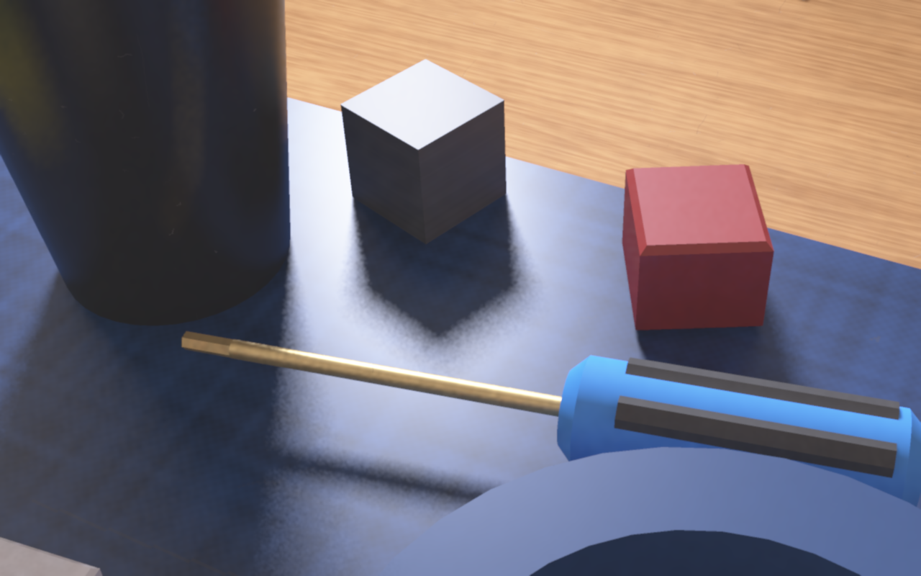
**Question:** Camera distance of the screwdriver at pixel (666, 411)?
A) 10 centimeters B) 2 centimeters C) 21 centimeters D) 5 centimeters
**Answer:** C

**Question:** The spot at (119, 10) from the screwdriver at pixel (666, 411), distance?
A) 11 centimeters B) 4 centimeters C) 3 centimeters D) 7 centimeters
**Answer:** A

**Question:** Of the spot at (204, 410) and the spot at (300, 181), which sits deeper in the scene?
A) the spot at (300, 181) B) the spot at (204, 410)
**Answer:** A

